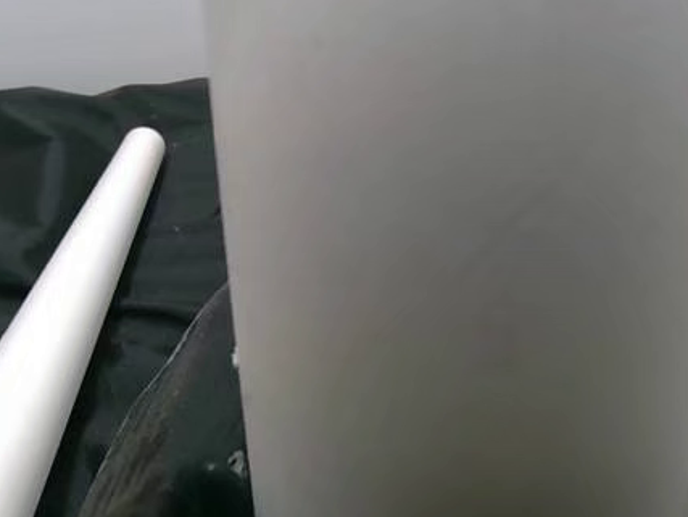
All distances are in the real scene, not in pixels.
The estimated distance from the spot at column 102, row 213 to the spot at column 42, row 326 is 9.1 centimetres.
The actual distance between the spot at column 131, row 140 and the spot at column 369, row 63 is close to 38.3 centimetres.
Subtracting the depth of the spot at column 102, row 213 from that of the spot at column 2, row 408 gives -11.5 centimetres.
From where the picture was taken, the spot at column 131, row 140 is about 40.3 centimetres away.
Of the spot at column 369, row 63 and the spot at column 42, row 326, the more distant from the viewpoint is the spot at column 42, row 326.
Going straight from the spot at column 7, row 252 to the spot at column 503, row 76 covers 35.6 centimetres.
